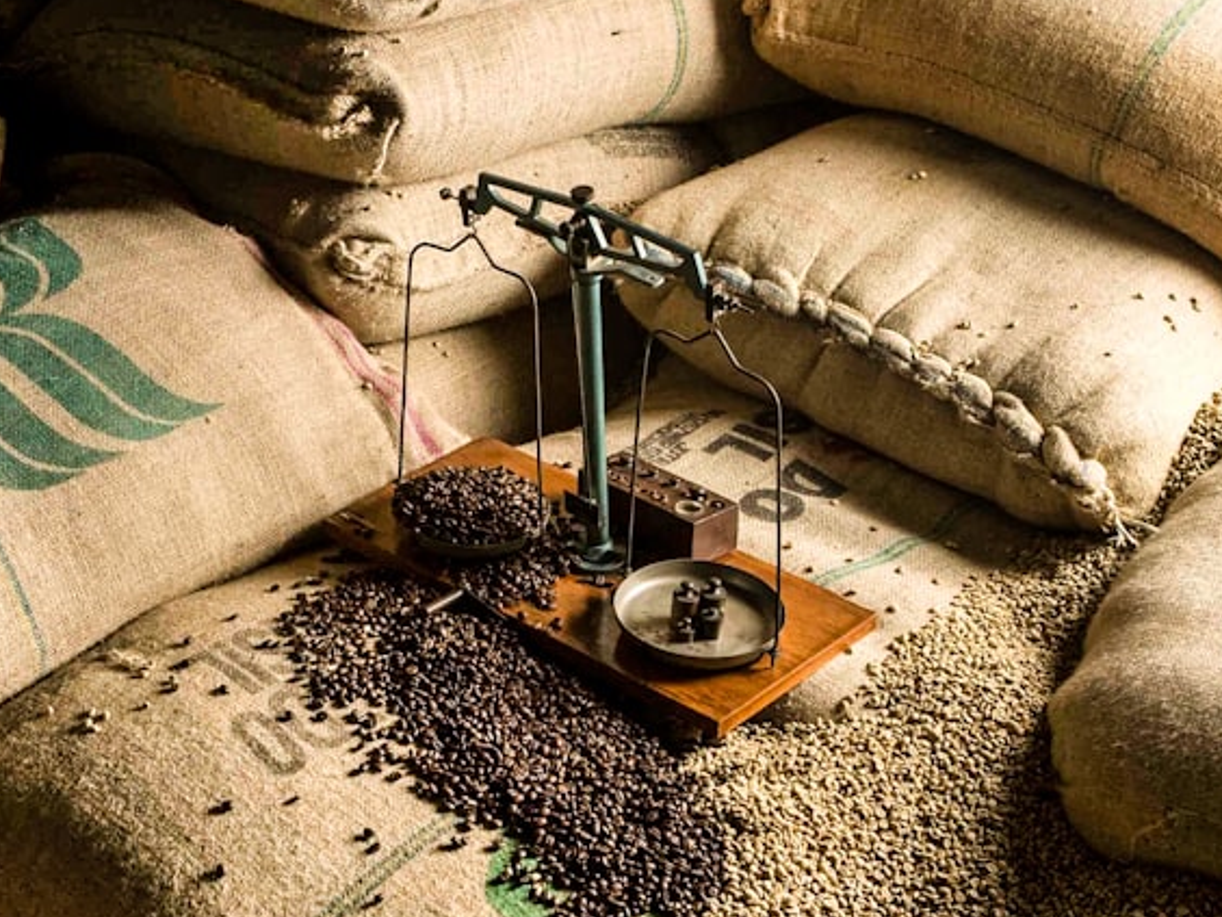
Input: Find the distance between the balance scale at (655, 508) and the camera. Give it in m.
Output: 1.96
Input: depth from camera for the wooden tray at (599, 625)
Give it in m.
Output: 1.90
Input: What is the longest measurement of the wooden tray at (599, 625), in m?
Output: 0.40
